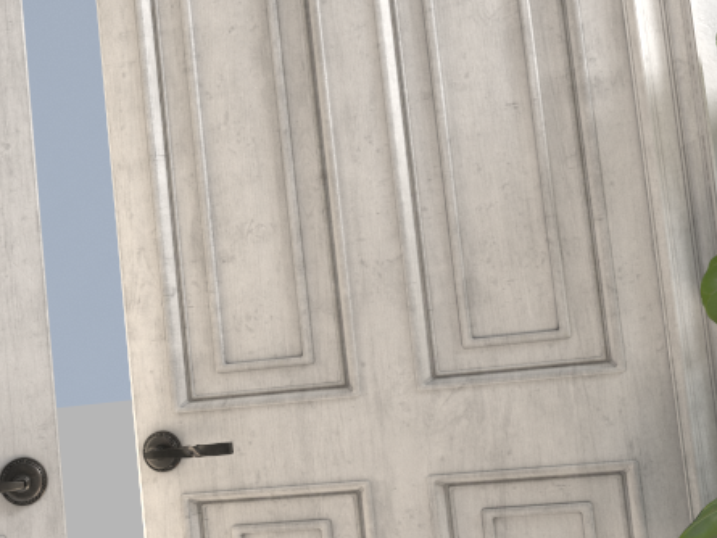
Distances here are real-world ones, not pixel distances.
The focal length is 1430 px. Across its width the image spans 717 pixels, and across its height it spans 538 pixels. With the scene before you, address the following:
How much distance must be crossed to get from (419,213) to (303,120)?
0.97 feet

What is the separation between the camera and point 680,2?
8.40ft

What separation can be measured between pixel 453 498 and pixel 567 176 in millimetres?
630

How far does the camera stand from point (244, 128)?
280cm

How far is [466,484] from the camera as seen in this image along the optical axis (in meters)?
2.67

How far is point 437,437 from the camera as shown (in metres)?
2.67

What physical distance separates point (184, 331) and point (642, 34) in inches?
41.1

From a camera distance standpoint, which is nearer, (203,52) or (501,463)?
(501,463)

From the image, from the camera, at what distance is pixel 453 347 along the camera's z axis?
268cm

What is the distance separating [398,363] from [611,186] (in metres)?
0.51

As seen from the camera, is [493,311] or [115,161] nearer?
[493,311]

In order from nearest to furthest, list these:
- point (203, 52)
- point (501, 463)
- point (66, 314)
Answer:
point (501, 463) < point (203, 52) < point (66, 314)

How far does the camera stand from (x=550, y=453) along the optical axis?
2.61 meters

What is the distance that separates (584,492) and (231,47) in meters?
1.08

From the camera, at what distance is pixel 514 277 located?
8.71ft

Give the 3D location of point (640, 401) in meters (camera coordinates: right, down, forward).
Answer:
(0.50, 0.23, 2.57)

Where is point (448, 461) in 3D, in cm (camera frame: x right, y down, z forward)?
(16, 35, 266)

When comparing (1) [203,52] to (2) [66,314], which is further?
(2) [66,314]

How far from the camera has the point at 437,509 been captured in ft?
8.73

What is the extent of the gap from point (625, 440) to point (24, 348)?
3.49 feet

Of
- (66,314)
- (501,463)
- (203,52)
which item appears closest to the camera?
(501,463)

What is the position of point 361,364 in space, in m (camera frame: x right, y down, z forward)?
(0.01, 0.18, 2.71)

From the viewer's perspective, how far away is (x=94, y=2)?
136ft
